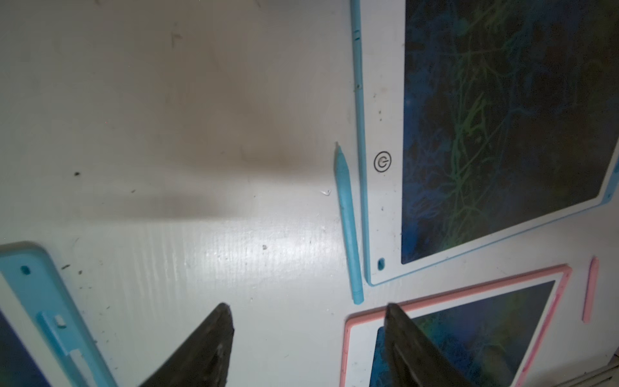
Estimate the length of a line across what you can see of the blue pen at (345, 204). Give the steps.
Real size: about 12.5 cm
Endpoints: (338, 145), (358, 304)
Size in pixels = sqrt((358 - 338)^2 + (304 - 145)^2) = 160 px
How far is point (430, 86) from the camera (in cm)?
14.2
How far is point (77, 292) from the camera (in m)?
0.119
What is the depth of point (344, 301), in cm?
17.9
